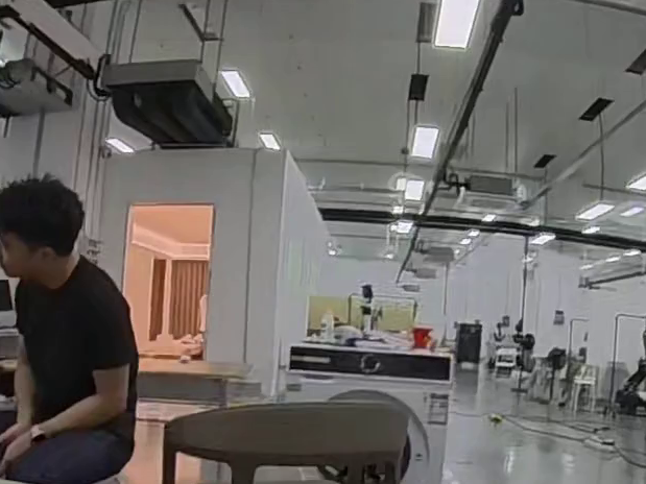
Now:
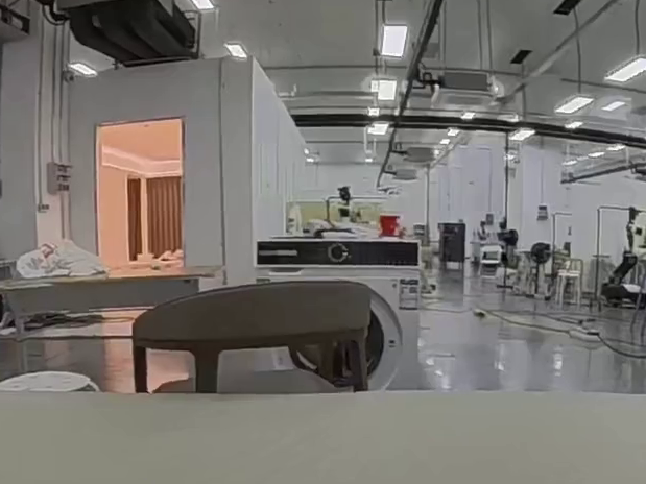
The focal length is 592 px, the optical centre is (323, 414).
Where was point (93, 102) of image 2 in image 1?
[127, 180]
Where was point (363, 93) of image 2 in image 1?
[389, 191]
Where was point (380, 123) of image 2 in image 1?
[404, 221]
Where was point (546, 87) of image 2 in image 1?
[569, 192]
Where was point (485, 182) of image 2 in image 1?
[503, 283]
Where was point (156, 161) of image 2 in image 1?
[183, 243]
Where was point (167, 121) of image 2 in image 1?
[198, 206]
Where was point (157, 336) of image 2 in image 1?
[191, 443]
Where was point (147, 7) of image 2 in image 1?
[188, 93]
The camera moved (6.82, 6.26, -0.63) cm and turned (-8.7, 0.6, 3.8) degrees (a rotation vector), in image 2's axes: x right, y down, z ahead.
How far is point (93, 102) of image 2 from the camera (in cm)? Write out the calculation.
In image 1: (127, 180)
Lens distortion: too large to triangulate
Estimated depth ≈ 629.7 cm
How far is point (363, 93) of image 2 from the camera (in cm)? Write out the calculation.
In image 1: (389, 191)
Lens distortion: too large to triangulate
Estimated depth ≈ 747.2 cm
